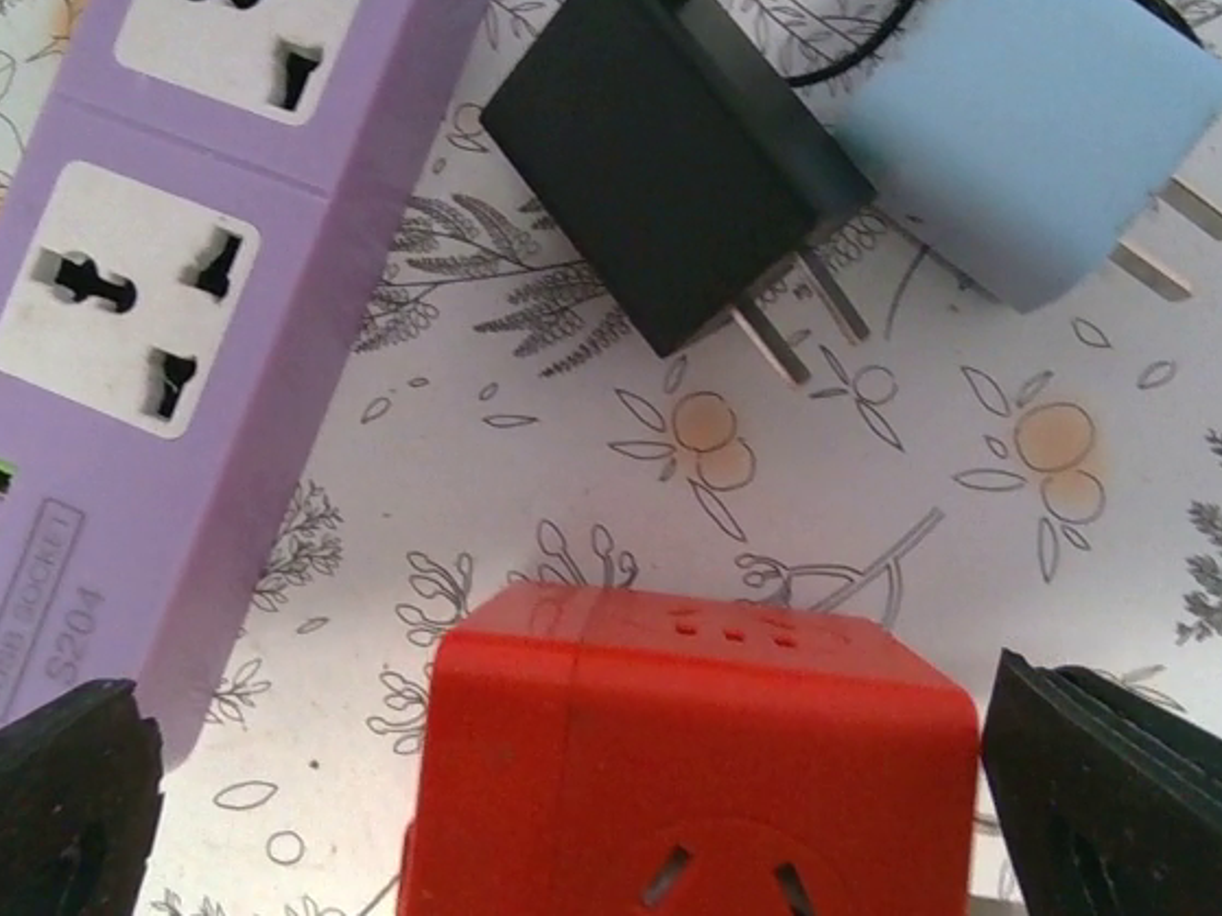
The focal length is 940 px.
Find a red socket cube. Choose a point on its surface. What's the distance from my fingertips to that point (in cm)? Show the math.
Where the fingertips would meet: at (591, 733), depth ≈ 9.5 cm
Red socket cube: at (713, 764), depth ≈ 9.6 cm
Forward = object depth − fingertip depth = 9.6 − 9.5 = 0.1 cm
Right of the fingertips ≈ 1.3 cm
Down from the fingertips ≈ 0.3 cm
Total distance = √(forward² + right² + down²) = √(0.1² + 1.3² + 0.3²) = 1.3 cm
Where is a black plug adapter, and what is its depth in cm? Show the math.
Position in the image: (670, 173)
Opposite edges: (591, 264), (795, 95)
Size in pixels = √((795 − 591)² + (264 − 95)²) = 265 px
Physical size ≈ 3.8 cm
Distance from the camera = focal length × physical size ÷ size in pixels = 940 × 3.8 ÷ 265 = 13.5 cm
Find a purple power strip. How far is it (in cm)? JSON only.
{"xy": [167, 283], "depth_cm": 13.8}
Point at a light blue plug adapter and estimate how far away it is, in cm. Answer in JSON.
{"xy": [1041, 108], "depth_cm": 13.0}
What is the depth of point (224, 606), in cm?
15.2
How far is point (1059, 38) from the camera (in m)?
0.131
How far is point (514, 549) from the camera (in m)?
0.160
